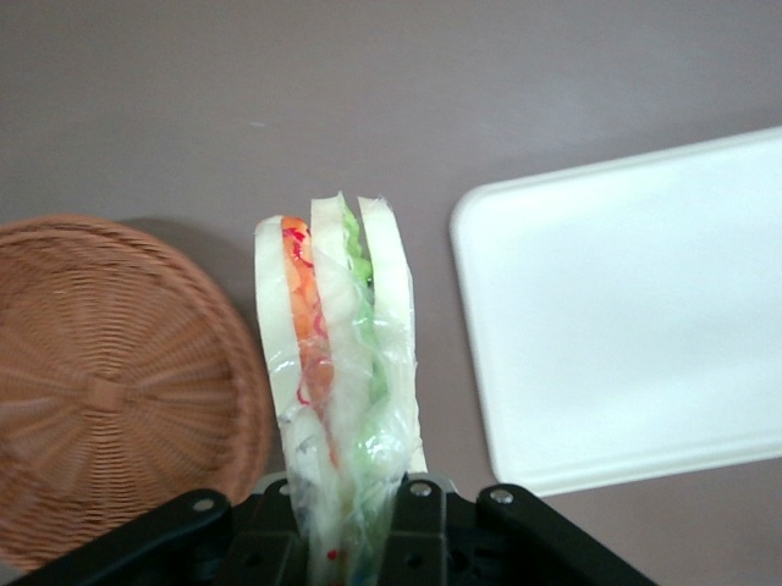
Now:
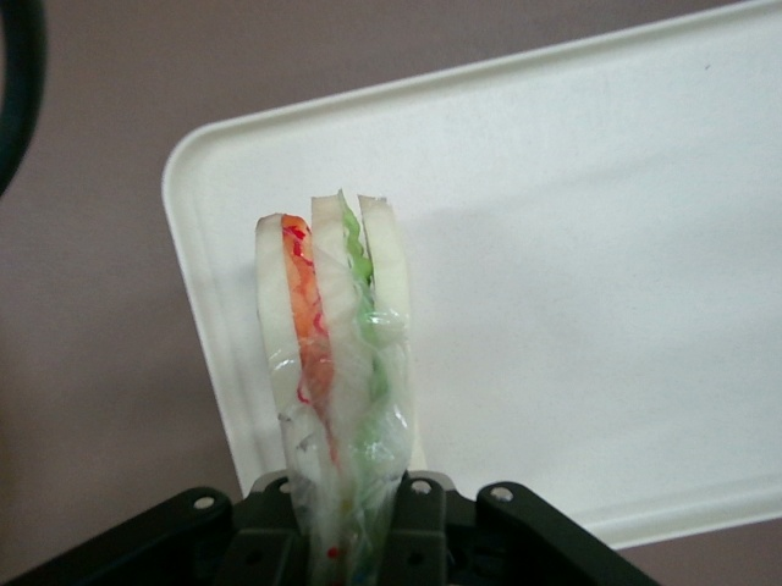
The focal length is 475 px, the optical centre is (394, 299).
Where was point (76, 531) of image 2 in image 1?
hidden
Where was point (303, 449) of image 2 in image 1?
moved
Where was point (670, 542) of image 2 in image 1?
[759, 463]
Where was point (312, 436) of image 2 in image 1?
moved
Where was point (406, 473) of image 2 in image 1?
on the gripper
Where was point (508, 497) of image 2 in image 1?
on the gripper
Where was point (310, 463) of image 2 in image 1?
moved
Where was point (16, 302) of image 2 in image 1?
hidden
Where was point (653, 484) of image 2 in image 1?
[750, 423]
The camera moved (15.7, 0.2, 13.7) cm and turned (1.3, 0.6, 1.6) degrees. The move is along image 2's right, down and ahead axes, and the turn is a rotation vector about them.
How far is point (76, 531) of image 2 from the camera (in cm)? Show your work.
In image 1: hidden, so can't triangulate
Depth by eye ≈ 27.4 cm
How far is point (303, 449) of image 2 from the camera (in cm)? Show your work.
In image 1: it moved, so can't triangulate
Depth by eye ≈ 12.1 cm
